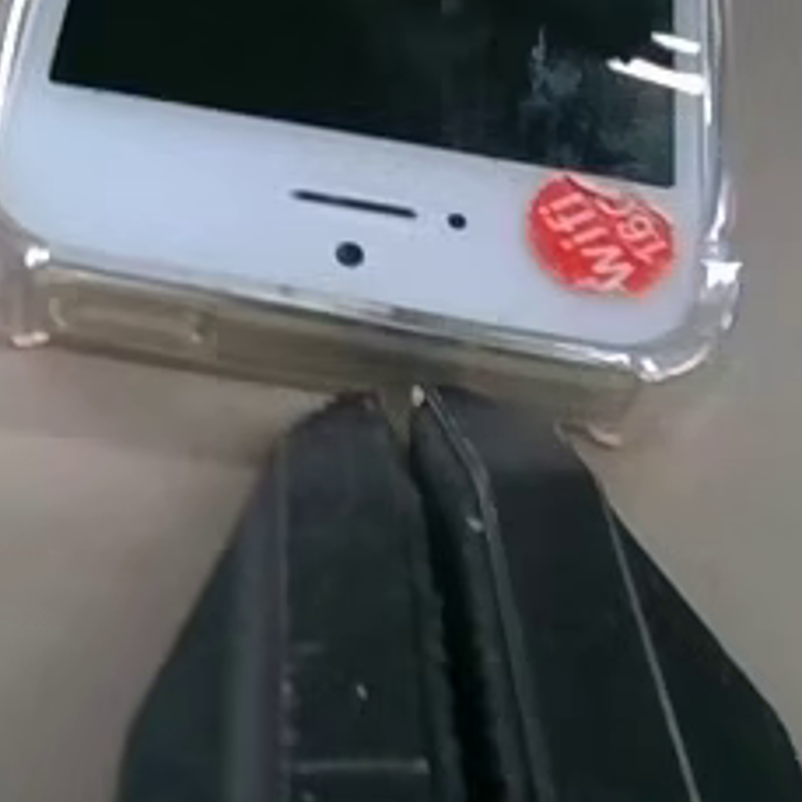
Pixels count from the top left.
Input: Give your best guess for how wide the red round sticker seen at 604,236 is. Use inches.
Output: 0.5 in.
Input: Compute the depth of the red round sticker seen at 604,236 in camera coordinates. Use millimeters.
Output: 105 mm.
